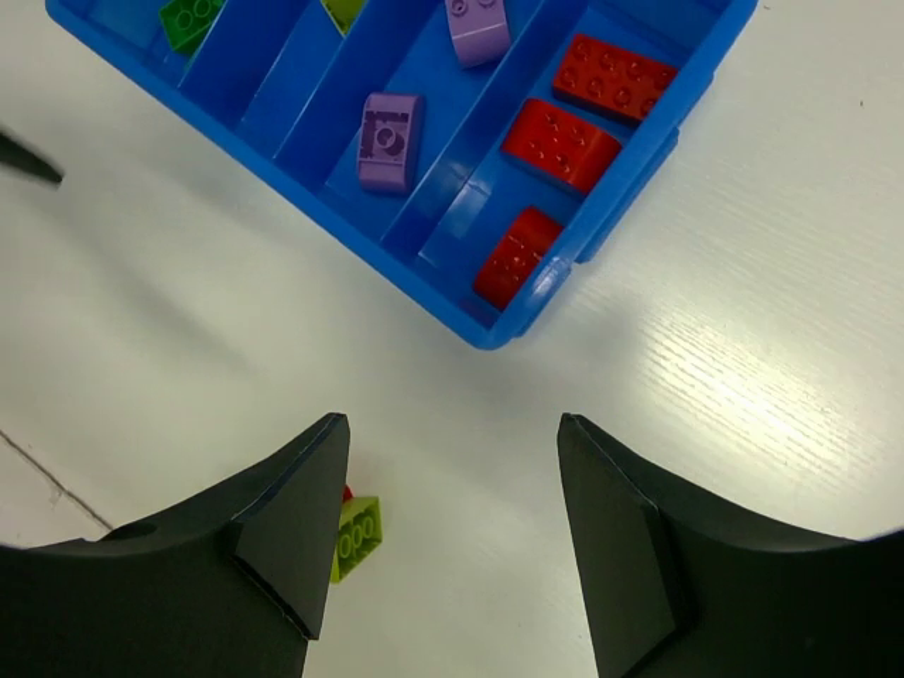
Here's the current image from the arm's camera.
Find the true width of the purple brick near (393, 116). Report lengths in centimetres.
3.7 centimetres
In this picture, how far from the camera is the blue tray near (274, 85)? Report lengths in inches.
14.9 inches
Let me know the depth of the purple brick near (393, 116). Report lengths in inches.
13.2 inches
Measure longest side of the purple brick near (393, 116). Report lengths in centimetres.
5.8 centimetres
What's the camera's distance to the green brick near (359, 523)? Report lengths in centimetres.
34.7 centimetres
